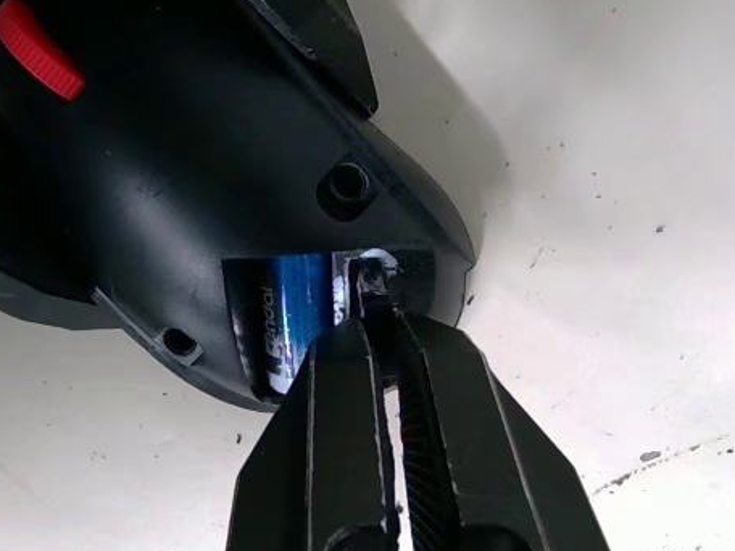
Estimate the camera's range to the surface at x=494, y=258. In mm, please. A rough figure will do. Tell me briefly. About 131 millimeters from the camera.
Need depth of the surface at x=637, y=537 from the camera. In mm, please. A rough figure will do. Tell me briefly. Depth: 150 millimeters.
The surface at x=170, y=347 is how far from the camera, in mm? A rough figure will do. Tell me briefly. Somewhere near 114 millimeters.
